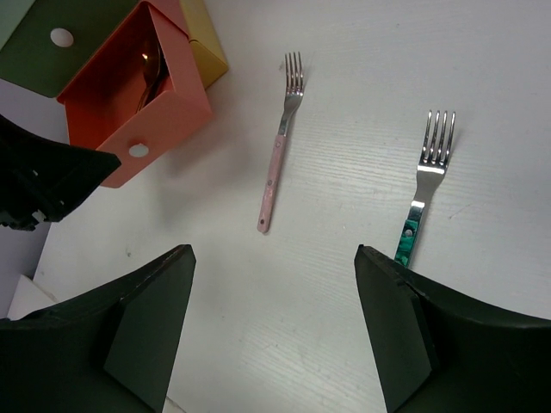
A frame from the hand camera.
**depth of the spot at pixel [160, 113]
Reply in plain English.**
Along the camera's viewing axis, the spot at pixel [160, 113] is 35 centimeters out.

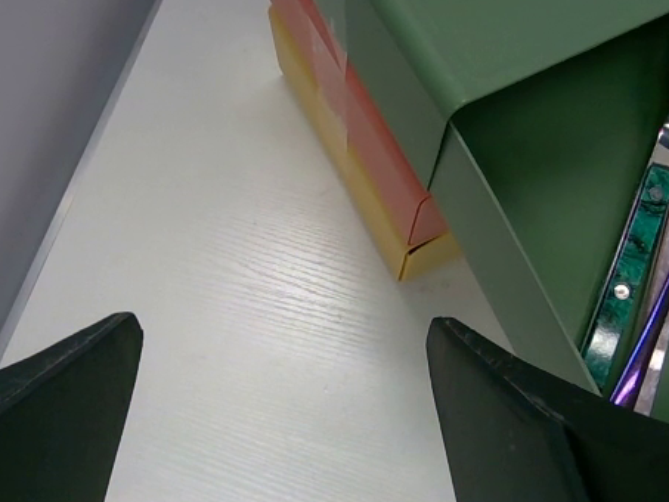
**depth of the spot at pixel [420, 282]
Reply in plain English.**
Along the camera's viewing axis, the spot at pixel [420, 282] is 41 centimeters out.

